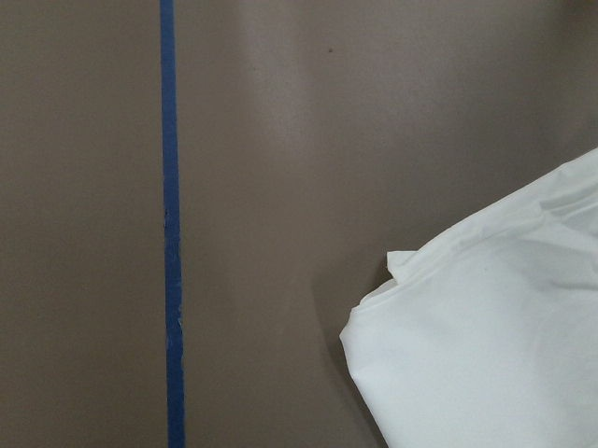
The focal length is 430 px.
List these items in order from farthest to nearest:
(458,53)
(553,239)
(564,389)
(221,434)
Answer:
(458,53), (553,239), (564,389), (221,434)

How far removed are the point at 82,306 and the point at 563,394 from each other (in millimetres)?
306

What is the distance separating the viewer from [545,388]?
0.276m

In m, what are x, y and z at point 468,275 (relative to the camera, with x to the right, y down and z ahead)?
(0.112, 0.033, 0.288)

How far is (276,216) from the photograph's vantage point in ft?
0.950

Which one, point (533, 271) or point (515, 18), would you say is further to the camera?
point (515, 18)

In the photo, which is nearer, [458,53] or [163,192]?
[163,192]

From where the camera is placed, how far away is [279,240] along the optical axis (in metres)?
0.286

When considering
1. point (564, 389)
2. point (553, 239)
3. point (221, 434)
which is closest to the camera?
point (221, 434)

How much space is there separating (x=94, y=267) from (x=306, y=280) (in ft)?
0.431

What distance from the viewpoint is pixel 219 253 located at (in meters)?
0.279

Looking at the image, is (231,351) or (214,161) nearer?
(231,351)

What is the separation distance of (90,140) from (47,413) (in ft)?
0.554

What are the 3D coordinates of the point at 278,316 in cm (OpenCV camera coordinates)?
(-1.3, 5.7, 27.4)

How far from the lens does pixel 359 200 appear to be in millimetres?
299

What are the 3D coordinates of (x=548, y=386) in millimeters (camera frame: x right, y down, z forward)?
(159, 102, 276)

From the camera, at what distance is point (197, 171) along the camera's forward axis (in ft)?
0.953

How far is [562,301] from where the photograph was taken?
29.2 cm

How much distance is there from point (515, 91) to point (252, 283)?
250 millimetres

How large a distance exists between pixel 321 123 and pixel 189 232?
0.120 metres

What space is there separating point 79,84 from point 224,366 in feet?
0.695

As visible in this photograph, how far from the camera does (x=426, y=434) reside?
0.856 ft

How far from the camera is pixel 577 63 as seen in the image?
35.1cm
